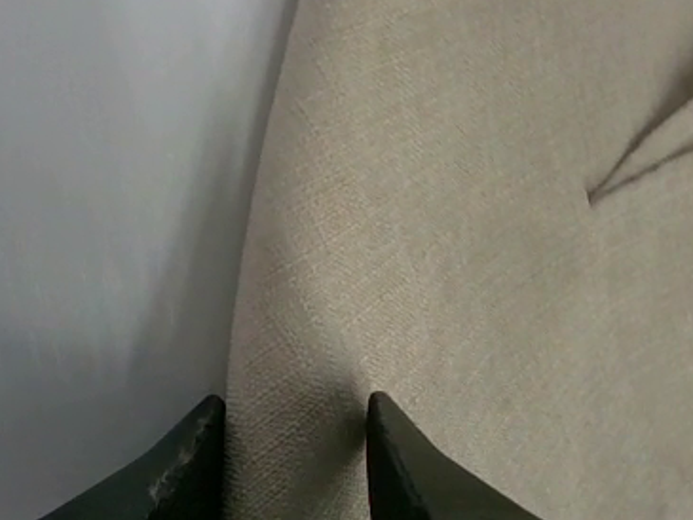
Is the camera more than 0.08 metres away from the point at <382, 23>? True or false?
True
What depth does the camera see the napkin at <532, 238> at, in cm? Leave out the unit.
20.0
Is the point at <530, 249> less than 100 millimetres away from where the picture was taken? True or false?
False
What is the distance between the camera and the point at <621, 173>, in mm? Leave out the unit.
227
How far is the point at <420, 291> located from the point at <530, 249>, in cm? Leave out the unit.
4.5
